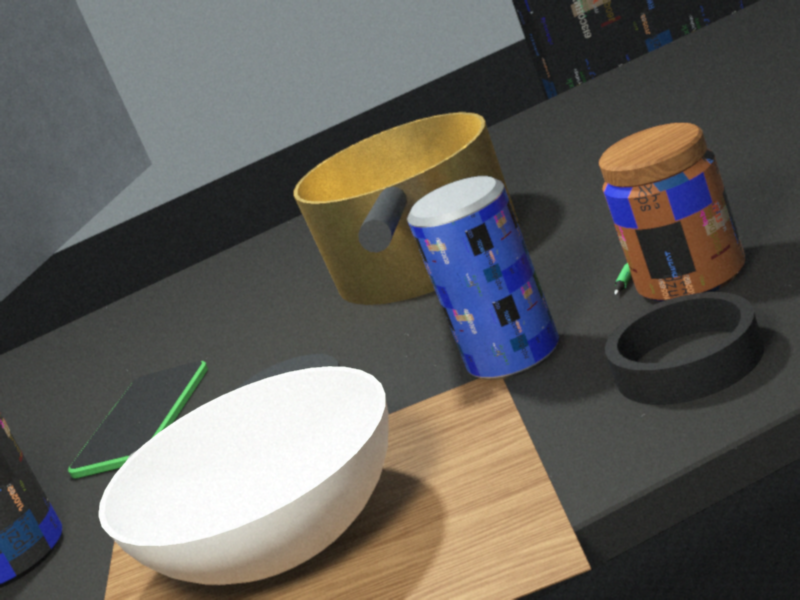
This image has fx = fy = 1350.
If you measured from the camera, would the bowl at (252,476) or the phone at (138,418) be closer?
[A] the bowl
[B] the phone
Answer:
[A] the bowl
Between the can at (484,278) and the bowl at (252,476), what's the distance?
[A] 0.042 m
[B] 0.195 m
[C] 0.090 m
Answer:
[B] 0.195 m
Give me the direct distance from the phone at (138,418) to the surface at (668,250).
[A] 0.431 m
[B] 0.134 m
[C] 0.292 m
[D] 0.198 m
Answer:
[A] 0.431 m
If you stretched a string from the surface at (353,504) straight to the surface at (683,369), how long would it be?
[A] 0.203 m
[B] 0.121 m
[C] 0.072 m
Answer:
[A] 0.203 m
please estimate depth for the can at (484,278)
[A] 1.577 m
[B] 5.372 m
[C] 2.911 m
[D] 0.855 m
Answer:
[D] 0.855 m
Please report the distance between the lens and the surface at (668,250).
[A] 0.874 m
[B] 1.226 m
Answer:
[A] 0.874 m
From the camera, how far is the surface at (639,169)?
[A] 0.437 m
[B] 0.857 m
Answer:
[B] 0.857 m
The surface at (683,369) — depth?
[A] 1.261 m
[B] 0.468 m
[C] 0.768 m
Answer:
[C] 0.768 m
